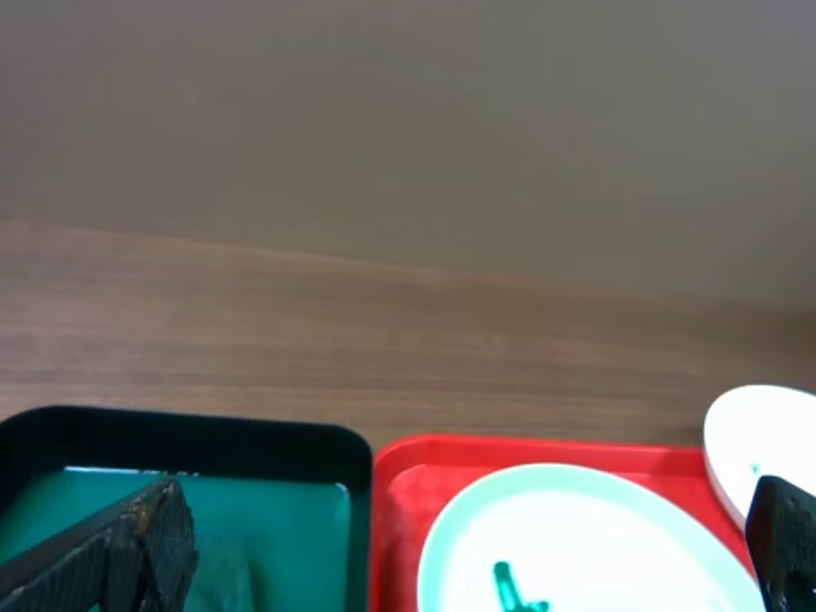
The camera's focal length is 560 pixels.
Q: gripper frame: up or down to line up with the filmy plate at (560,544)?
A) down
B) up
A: A
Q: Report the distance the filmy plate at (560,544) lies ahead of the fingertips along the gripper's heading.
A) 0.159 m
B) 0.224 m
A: A
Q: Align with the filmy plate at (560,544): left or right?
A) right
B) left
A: A
